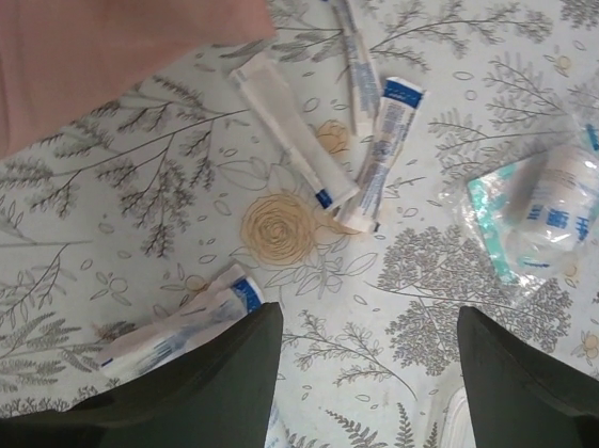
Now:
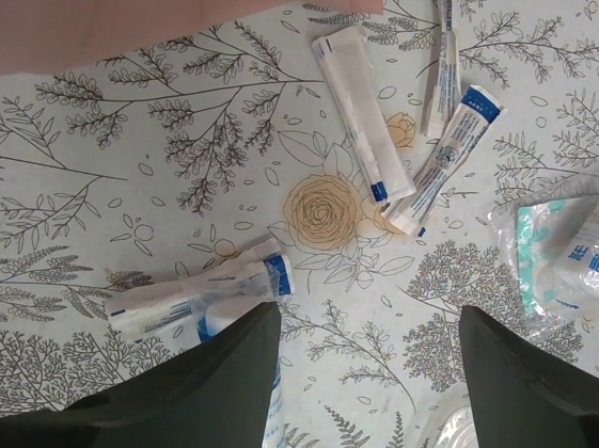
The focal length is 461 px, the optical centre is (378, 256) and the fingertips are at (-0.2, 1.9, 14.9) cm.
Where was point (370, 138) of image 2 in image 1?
[303, 151]
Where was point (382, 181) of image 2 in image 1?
[325, 188]
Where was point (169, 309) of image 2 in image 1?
[153, 350]
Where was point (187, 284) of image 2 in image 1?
[164, 324]
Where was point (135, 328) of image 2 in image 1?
[130, 373]
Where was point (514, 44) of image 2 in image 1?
[423, 28]
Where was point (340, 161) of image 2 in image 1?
[282, 179]
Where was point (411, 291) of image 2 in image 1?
[382, 285]
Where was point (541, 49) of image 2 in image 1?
[453, 26]
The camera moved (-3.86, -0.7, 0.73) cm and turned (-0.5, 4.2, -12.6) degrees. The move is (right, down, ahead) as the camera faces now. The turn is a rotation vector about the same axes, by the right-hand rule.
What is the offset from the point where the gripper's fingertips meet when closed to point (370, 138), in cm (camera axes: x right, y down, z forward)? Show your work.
In image 1: (303, 151)
Lens distortion: small
Corrected for the turn = (303, 151) rotated by (0.5, -4.2, 12.6) degrees = (294, 128)
Disparity in x = 294 - 370 = -76 px
Pixels from centre = 294 - 378 = -84 px
Depth = (focal length * move right - pixels from centre * move ahead) / disparity = (461 * (-3.86) - (-84) * 0.73) / (-76) = (-1779.46 - (-61.32)) / (-76) = -1718.14 / (-76) = 22.6 cm
Right of the camera = (x - centre x) * depth / focal length = (370 - 378) * 22.6 / 461 = -0.4 cm
Down from the camera = (y - centre y) * depth / focal length = (138 - 256) * 22.6 / 461 = -5.8 cm
From the fingertips = (right, down, depth) - fingertips = (-0.4, -5.8, 22.6) - (-0.2, 1.9, 14.9) = (-0.2, -7.7, 7.7) cm
Between the fingers? no
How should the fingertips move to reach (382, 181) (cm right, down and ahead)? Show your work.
In image 1: (325, 188)
Lens distortion: small
Corrected for the turn = (325, 188) rotated by (0.5, -4.2, 12.6) degrees = (307, 169)
Disparity in x = 307 - 382 = -75 px
Pixels from centre = 307 - 378 = -71 px
Depth = (focal length * move right - pixels from centre * move ahead) / disparity = (461 * (-3.86) - (-71) * 0.73) / (-75) = (-1779.46 - (-51.83)) / (-75) = -1727.63 / (-75) = 23.0 cm
Right of the camera = (x - centre x) * depth / focal length = (382 - 378) * 23.0 / 461 = 0.2 cm
Down from the camera = (y - centre y) * depth / focal length = (181 - 256) * 23.0 / 461 = -3.7 cm
From the fingertips = (right, down, depth) - fingertips = (0.2, -3.7, 23.0) - (-0.2, 1.9, 14.9) = (0.4, -5.6, 8.1) cm
Between the fingers? no
